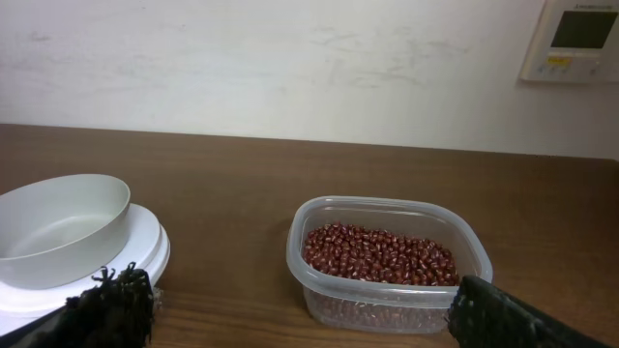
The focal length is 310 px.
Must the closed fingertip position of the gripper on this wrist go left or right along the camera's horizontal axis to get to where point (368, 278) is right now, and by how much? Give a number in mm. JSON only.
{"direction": "right", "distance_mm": 51}

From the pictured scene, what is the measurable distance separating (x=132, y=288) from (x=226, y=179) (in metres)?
0.412

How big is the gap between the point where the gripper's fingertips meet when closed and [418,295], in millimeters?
152

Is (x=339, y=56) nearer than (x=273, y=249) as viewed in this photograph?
No

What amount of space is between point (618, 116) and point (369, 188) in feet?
1.583

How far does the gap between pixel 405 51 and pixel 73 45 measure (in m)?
0.607

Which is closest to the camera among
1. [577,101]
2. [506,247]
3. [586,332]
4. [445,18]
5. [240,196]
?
[586,332]

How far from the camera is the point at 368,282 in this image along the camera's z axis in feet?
0.730

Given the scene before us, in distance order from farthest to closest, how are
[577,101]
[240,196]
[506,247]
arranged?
[577,101] > [240,196] > [506,247]

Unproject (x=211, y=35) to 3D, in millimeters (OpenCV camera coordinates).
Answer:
(-168, -244, 551)

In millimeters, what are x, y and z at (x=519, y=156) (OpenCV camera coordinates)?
(407, -33, 595)

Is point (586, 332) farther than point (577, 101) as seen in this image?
No

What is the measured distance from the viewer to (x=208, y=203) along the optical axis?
43.0 cm

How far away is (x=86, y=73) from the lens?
23.68 inches

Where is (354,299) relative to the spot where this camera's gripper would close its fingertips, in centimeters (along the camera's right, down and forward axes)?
(3.4, 5.4, 12.6)

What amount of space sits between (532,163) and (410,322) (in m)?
0.477

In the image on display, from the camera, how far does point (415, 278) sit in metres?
0.260

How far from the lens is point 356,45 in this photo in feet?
1.768

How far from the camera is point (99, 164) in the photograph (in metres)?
0.515

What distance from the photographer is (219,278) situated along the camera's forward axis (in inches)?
12.40

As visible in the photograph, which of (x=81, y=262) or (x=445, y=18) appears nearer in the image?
(x=81, y=262)

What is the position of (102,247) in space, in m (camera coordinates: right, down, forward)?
(-0.169, 0.062, 0.258)

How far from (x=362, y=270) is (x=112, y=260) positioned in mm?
220

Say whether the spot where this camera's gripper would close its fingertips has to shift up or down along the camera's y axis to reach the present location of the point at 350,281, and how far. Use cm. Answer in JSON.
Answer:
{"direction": "down", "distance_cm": 4.2}

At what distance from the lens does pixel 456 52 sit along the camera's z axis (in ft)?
1.740

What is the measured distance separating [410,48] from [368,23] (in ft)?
0.278

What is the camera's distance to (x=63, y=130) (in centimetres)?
63.7
